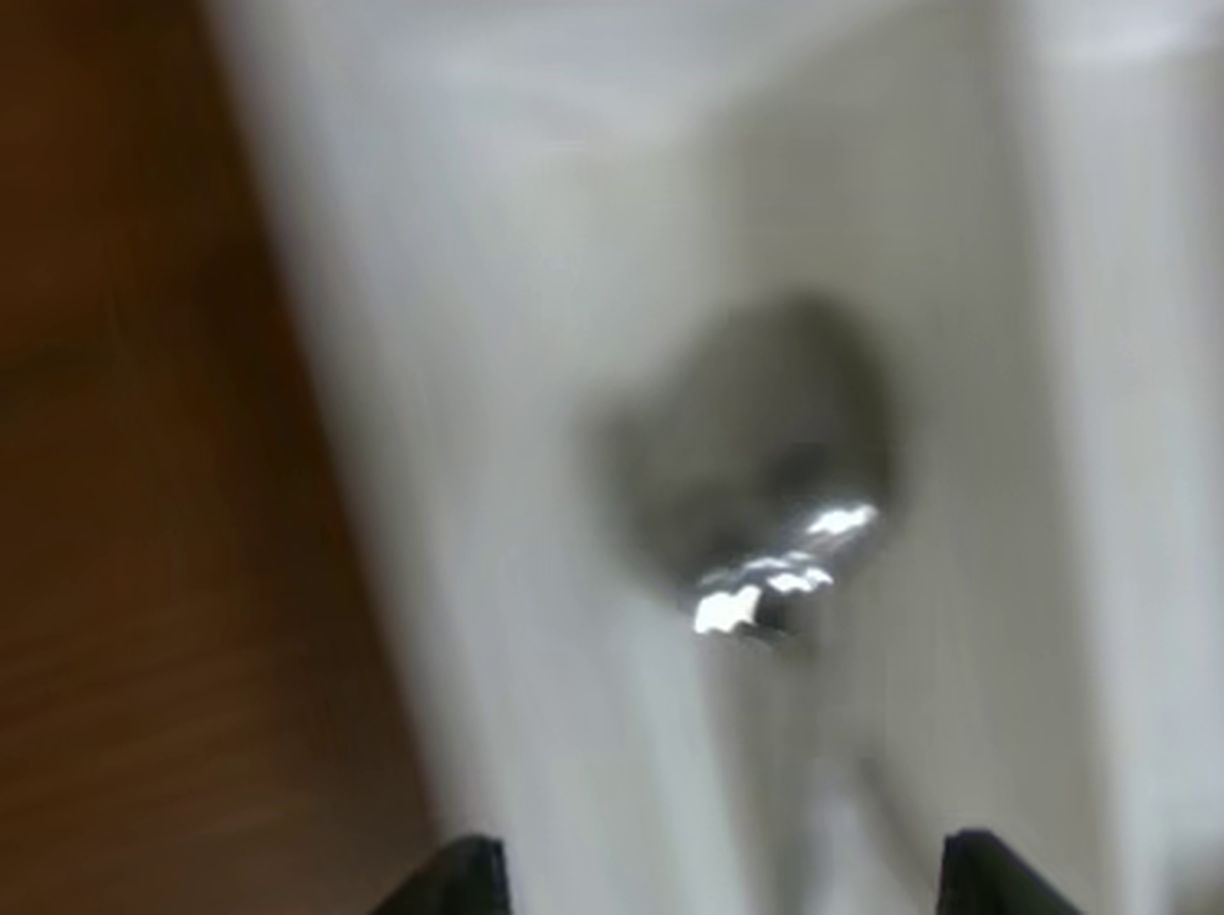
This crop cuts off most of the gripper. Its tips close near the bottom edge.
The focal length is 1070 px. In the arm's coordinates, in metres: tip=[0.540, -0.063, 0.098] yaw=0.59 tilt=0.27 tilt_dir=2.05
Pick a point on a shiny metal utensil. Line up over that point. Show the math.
Shiny metal utensil: at (753, 444)
Spot straight below the gripper: (711, 614)
Error right in the image ≈ 0.006 m
Error up in the image ≈ 0.029 m
Image right, in the arm's axes = (cos(yaw), sin(yaw)) = (cos(0.59), sin(0.59)) = (0.831, 0.556)
Image up, in the arm's axes = (-sin(yaw), cos(yaw)) = (-0.556, 0.831)
Move = error right × image right + error up × image up = 0.006 × (0.831, 0.556) + 0.029 × (-0.556, 0.831) = (-0.011, 0.027) m
New position = tip + move = (0.540, -0.063) + (-0.011, 0.027) = (0.529, -0.036) m
Length of the move = √((-0.011)² + 0.027²) = 0.029 m
Already lined up (within 0.02 m)? 0.029 ≥ 0.02, so no
